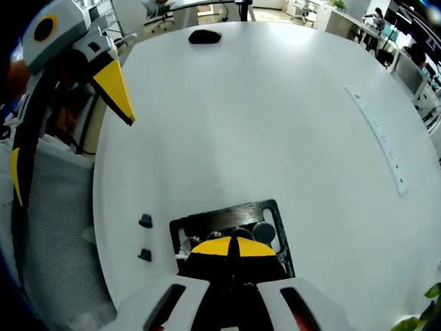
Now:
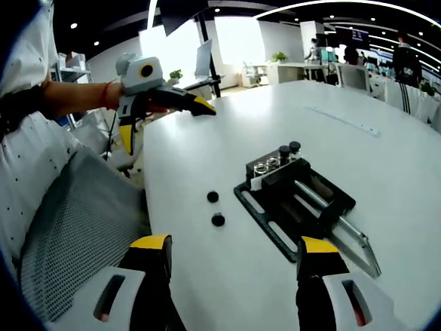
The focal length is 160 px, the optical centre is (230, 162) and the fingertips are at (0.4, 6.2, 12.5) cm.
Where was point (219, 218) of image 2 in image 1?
[147, 254]
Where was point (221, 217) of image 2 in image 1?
[149, 253]
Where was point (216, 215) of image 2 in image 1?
[147, 249]
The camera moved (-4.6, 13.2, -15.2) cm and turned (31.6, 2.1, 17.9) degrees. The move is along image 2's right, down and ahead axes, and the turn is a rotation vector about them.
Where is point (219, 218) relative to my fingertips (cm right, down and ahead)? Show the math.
Match in image 1: (147, 254)
Lens distortion: too large to triangulate
Depth by eye ≈ 21.0 cm
Right of the camera ≈ -1.5 cm
Down from the camera ≈ 7.6 cm
From the fingertips = (right, down, depth) - fingertips = (-1.5, 7.6, 21.0) - (0.4, 6.2, 12.5) = (-1.9, 1.4, 8.5) cm
Between the fingers? no
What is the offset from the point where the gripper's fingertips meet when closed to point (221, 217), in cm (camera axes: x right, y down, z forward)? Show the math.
Match in image 1: (149, 253)
Lens distortion: too large to triangulate
Depth by eye ≈ 21.1 cm
Right of the camera ≈ -1.3 cm
Down from the camera ≈ 7.5 cm
From the fingertips = (right, down, depth) - fingertips = (-1.3, 7.5, 21.1) - (0.4, 6.2, 12.5) = (-1.7, 1.3, 8.6) cm
Between the fingers? no
